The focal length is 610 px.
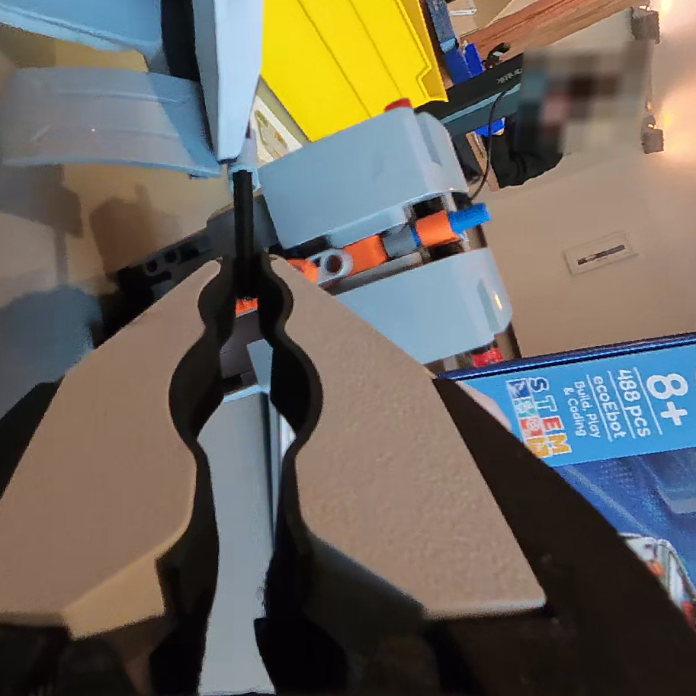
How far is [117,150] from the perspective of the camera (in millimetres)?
133

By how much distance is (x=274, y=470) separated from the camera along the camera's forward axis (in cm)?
26.3

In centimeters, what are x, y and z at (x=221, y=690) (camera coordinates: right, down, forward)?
(-4.4, 11.0, 20.0)

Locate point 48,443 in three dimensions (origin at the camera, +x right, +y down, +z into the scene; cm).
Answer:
(-4.2, 1.3, 7.9)

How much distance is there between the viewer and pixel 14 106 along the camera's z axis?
5.23 inches

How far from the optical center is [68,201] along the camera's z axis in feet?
0.636

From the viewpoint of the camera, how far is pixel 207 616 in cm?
19.9

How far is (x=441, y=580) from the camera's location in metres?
0.071

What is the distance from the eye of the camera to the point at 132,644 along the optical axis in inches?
2.70

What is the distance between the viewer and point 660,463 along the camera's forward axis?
0.379 metres

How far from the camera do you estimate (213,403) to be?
109mm
